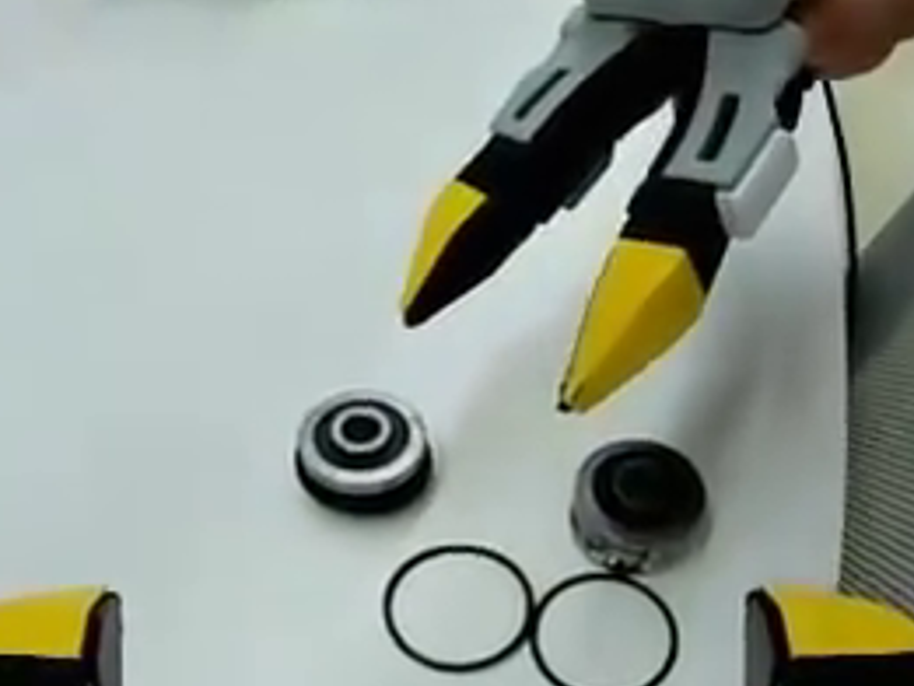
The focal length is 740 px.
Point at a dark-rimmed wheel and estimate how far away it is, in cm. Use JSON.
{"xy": [365, 456], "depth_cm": 22.7}
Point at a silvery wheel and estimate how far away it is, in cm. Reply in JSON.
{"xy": [642, 502], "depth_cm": 21.4}
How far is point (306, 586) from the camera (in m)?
0.207
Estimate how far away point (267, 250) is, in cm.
35.0
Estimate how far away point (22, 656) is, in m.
0.075
